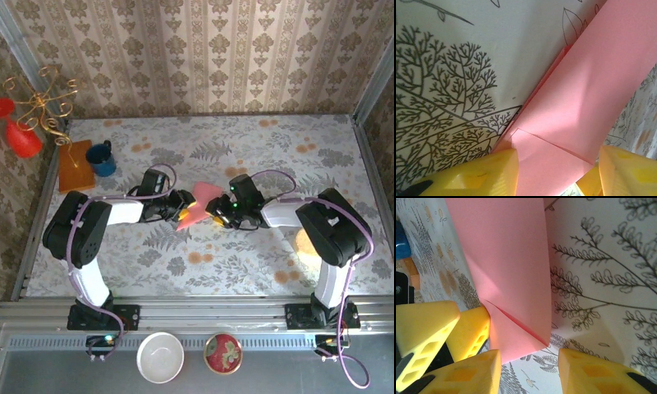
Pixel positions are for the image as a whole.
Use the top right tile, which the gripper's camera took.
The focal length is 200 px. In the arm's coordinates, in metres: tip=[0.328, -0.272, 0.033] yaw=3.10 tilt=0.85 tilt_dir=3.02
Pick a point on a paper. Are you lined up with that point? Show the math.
Paper: at (594, 77)
Going straight down, the gripper lands at: (538, 142)
Error right in the picture ≈ 0.042 m
Error up in the picture ≈ 0.021 m
Picture right, in the arm's axes = (cos(yaw), sin(yaw)) = (cos(3.10), sin(3.10)) = (-0.999, 0.042)
Picture up, in the arm's axes = (-sin(yaw), cos(yaw)) = (-0.042, -0.999)
Move = error right × picture right + error up × picture up = 0.042 × (-0.999, 0.042) + 0.021 × (-0.042, -0.999) = (-0.043, -0.019) m
Target = tip + move = (0.328, -0.272) + (-0.043, -0.019) = (0.285, -0.291) m
Distance to move = √((-0.043)² + (-0.019)²) = 0.047 m
Lined up (within 0.02 m)? 0.047 ≥ 0.02, so no
